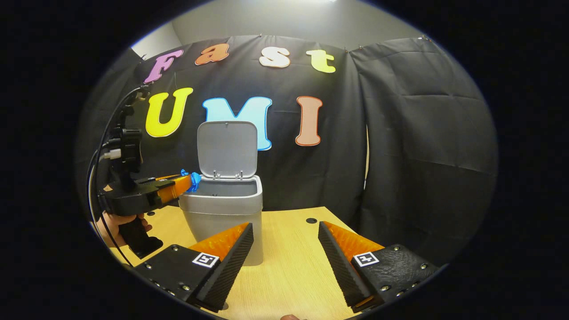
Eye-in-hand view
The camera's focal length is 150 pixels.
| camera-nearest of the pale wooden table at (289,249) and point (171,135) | The pale wooden table at (289,249) |
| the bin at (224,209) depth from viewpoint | 247 mm |
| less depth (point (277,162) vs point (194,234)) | Point (194,234) |
